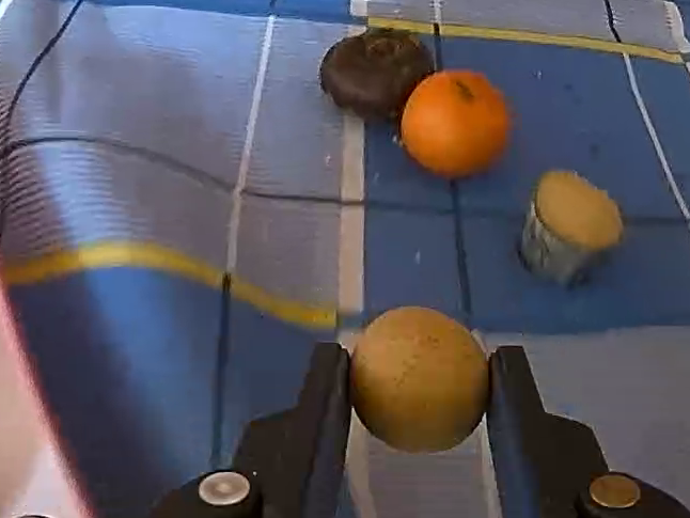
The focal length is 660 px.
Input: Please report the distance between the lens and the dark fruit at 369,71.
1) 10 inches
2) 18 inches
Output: 1) 10 inches
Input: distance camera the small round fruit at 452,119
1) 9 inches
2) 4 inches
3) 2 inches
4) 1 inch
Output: 1) 9 inches
